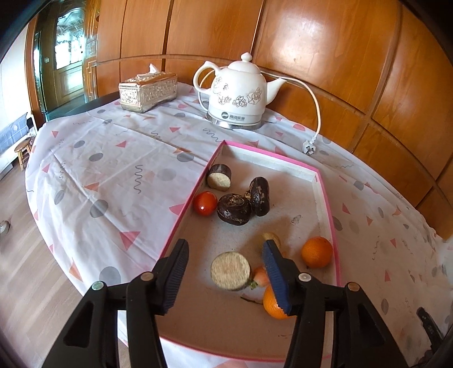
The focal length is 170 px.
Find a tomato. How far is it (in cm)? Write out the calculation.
Position in the image: (205, 202)
Edges: (196, 212), (214, 194)
Apparent size = √((214 - 196)² + (212 - 194)²) = 25 px
Physical size ≈ 3.0 cm
Distance from the camera = focal length · physical size / apparent size = 170 · 3.0 / 25 = 20.4 cm
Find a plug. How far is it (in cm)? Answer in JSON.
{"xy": [309, 148], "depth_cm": 37.8}
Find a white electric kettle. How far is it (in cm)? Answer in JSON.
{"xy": [239, 92], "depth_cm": 34.0}
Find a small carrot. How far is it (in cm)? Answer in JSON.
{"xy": [260, 275], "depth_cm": 15.4}
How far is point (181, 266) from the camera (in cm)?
9.8
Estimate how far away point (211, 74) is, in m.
0.477
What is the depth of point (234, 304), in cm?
14.6
